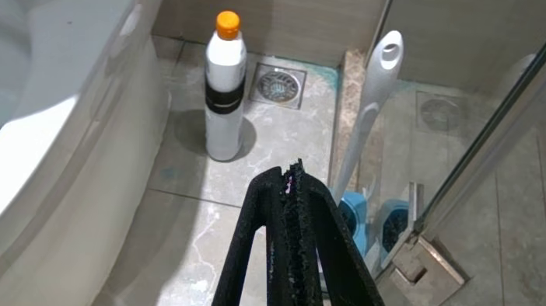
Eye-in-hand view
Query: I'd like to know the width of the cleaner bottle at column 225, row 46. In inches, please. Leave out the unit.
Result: 2.3
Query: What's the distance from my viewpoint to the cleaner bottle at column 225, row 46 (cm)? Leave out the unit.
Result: 67.5
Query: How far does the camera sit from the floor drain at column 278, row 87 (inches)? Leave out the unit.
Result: 37.2
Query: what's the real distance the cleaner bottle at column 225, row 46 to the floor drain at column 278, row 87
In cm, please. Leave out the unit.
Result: 28.7
